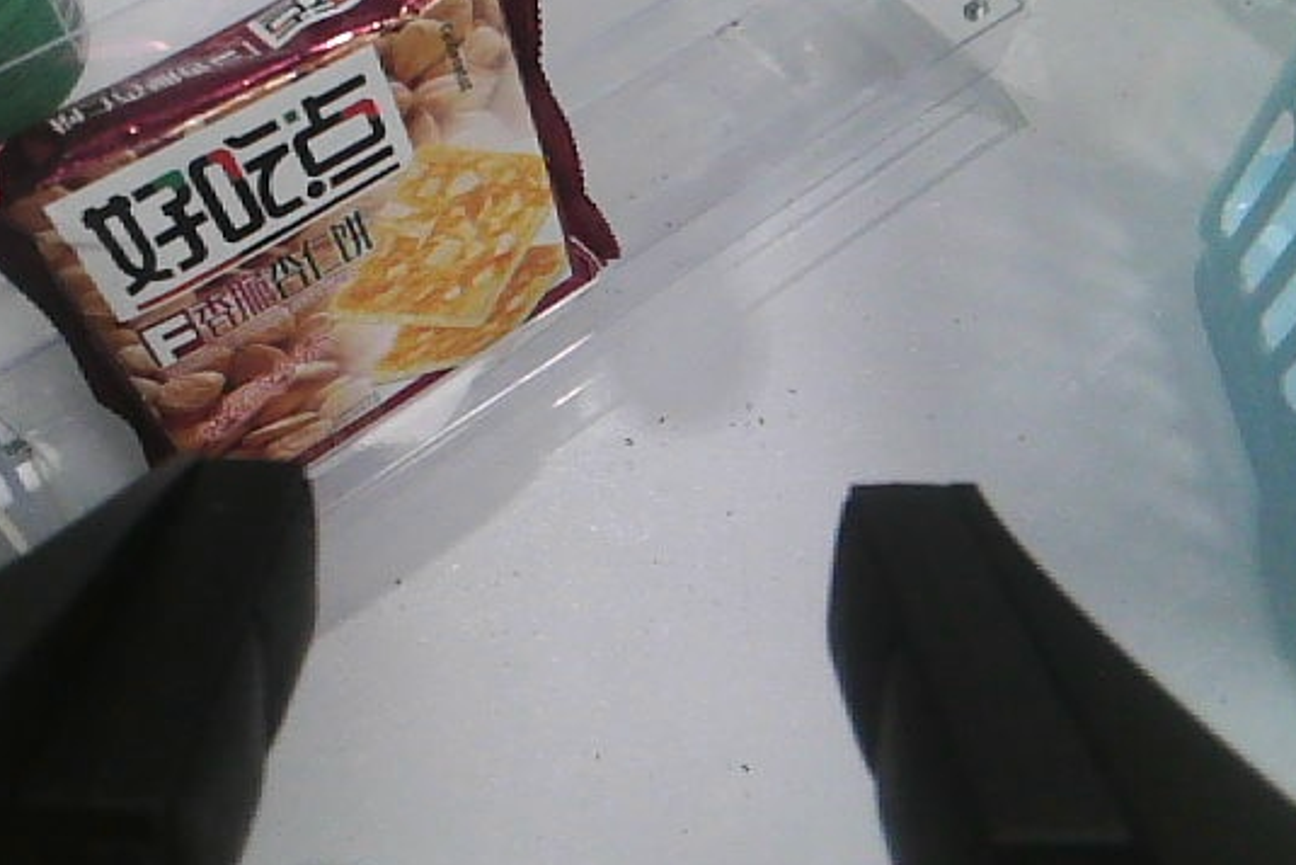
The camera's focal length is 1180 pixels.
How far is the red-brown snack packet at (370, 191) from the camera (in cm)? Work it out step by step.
Real span: about 13.6 cm
Endpoints: (71, 343), (553, 99)
Span in the image = sqrt((553 - 71)^2 + (343 - 99)^2) = 540 px
Distance from the camera = focal length * real span / span in the image = 1180 * 13.6 / 540 = 29.7 cm
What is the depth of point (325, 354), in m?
0.311
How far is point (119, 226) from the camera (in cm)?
26.0
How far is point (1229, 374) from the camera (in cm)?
36.7
